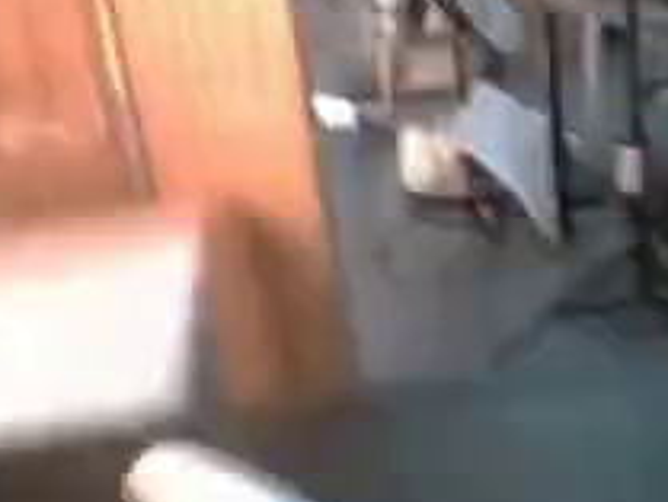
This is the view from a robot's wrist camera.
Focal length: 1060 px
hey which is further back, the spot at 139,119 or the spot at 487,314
spot at 487,314
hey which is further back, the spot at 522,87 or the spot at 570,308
spot at 522,87
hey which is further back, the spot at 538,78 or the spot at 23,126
spot at 538,78
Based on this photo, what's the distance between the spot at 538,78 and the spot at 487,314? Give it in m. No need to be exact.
1.3
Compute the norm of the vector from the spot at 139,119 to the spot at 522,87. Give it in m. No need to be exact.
2.9
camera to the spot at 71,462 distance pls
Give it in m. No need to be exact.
0.6
